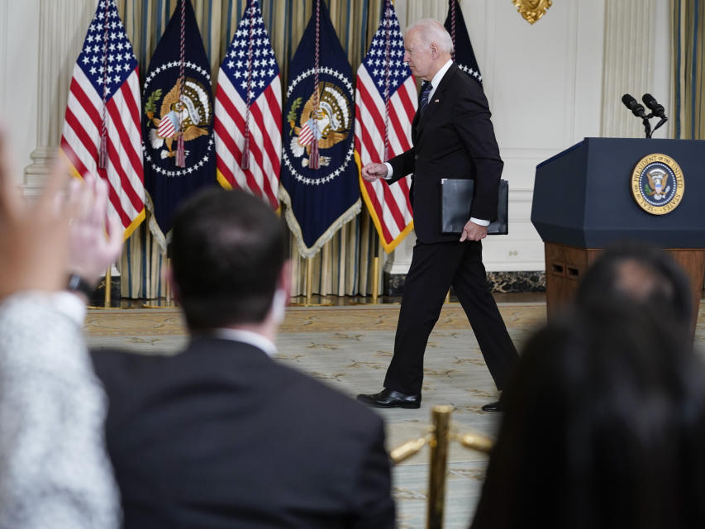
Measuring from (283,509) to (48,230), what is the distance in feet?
2.56

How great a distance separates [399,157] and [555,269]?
1.04 m

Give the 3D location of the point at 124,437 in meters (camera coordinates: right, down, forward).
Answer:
(-0.26, 0.19, 2.21)

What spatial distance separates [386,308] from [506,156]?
2.87m

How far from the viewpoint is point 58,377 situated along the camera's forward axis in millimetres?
1532

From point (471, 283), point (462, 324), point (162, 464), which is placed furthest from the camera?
point (462, 324)

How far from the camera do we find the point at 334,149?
50.3 ft

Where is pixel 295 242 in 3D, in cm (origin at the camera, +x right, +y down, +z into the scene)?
(-46, -18, 1584)

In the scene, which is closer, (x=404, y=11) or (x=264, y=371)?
(x=264, y=371)

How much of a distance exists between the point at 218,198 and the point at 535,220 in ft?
22.0

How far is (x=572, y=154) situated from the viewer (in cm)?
819

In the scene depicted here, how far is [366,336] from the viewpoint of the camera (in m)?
12.7

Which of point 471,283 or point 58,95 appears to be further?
point 58,95

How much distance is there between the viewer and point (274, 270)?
2.60m

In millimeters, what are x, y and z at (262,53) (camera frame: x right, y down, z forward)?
(-675, -1582, 14738)

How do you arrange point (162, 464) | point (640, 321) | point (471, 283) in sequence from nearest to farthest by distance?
point (640, 321), point (162, 464), point (471, 283)

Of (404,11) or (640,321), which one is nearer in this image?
(640,321)

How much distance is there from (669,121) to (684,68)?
0.54 m

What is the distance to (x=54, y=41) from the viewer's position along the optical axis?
14.3m

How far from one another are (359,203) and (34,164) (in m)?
2.63

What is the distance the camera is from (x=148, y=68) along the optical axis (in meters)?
14.6

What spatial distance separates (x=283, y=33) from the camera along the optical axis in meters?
15.5

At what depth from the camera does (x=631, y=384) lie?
1.30m
